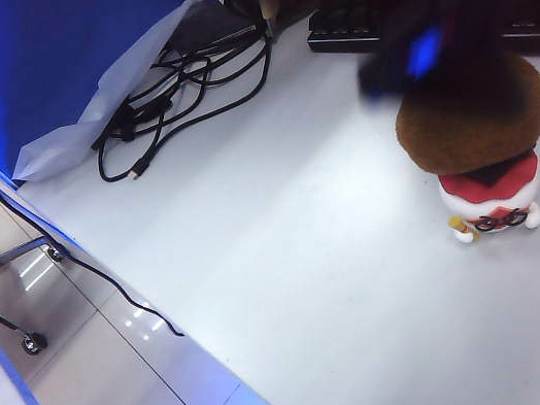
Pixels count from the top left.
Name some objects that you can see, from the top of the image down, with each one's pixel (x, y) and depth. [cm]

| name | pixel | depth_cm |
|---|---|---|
| black cable | [249, 36] | 54.8 |
| black cable | [238, 51] | 54.9 |
| black cable | [168, 93] | 54.6 |
| clear plastic bag | [63, 148] | 52.8 |
| black cable | [140, 166] | 48.7 |

